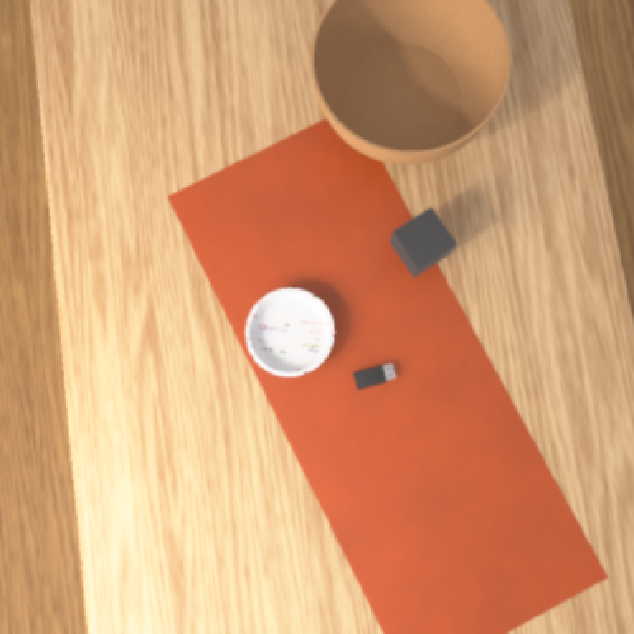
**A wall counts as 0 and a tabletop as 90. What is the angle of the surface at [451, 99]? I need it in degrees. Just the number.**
89

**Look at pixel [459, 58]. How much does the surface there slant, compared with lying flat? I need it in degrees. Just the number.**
52

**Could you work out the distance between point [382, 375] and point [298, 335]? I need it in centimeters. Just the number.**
9

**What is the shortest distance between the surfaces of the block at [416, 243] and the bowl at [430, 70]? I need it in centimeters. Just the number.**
4

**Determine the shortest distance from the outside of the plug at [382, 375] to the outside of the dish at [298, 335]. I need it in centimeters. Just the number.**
3

